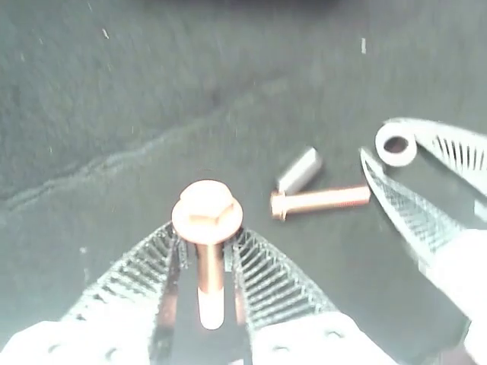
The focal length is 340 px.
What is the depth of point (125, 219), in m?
0.281
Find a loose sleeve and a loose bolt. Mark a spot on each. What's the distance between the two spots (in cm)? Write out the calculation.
Loose sleeve: at (298, 168), depth ≈ 26.2 cm
Loose bolt: at (320, 201), depth ≈ 26.3 cm
Gap across the image ≈ 3.0 cm
Depth gap = 26.3 − 26.2 = 0.1 cm
Distance = √(gap across the image² + depth gap²) = √(3.0² + 0.1²) = 3.0 cm
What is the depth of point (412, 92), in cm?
24.9
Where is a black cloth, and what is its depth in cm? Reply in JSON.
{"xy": [113, 98], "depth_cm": 27.1}
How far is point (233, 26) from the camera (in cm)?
25.5
